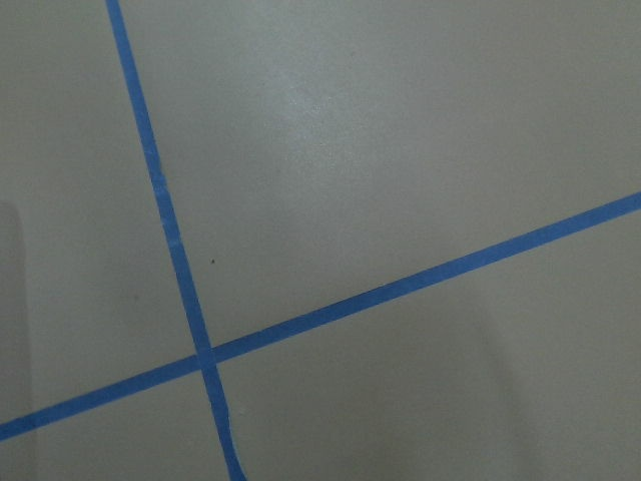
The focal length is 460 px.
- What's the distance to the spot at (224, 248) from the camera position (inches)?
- 11.9 in.
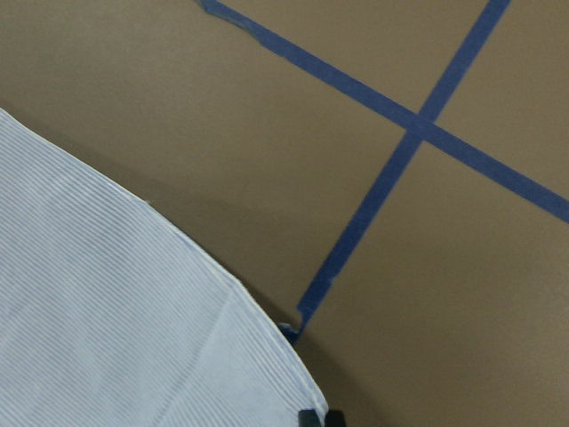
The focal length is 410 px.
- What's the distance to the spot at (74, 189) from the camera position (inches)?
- 8.9 in.
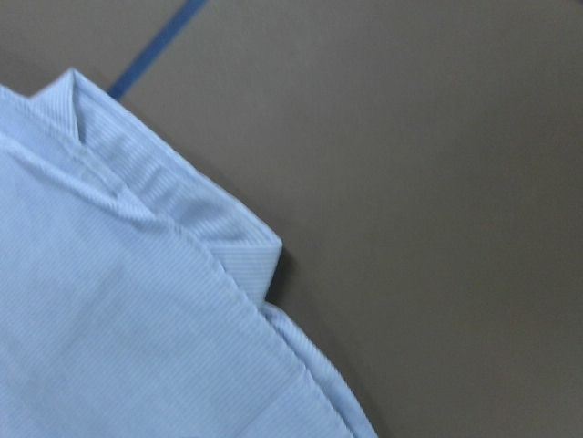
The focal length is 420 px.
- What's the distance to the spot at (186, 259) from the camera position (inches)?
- 8.5 in.
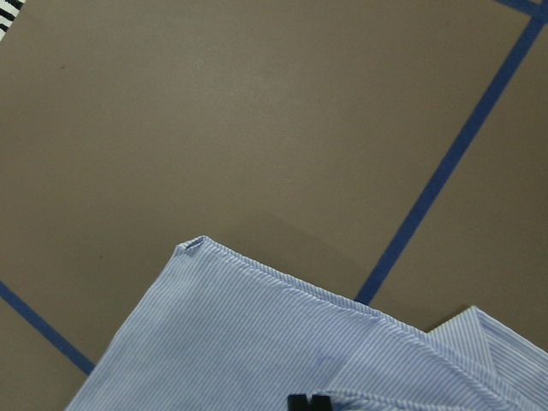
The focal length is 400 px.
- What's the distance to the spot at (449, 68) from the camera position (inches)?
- 11.0 in.
